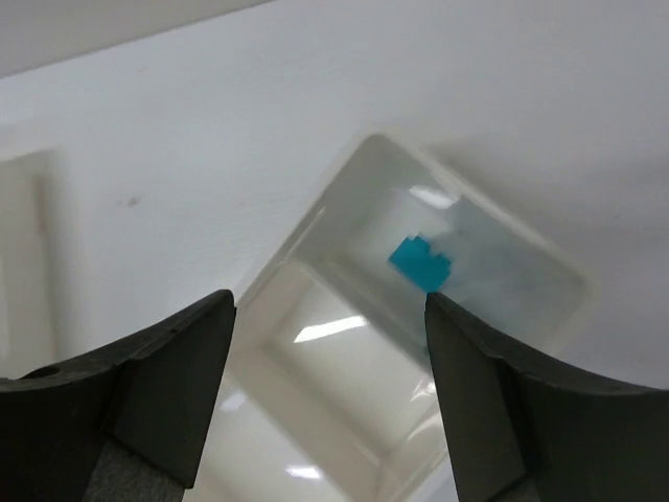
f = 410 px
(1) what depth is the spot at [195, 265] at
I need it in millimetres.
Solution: 337mm
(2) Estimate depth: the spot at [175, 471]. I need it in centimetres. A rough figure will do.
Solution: 10cm
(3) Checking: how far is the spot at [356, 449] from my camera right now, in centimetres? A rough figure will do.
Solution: 29cm
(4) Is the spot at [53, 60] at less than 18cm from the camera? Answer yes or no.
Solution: no
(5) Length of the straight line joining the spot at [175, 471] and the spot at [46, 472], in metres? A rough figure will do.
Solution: 0.04m
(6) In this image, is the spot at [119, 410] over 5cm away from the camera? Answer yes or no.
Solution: yes
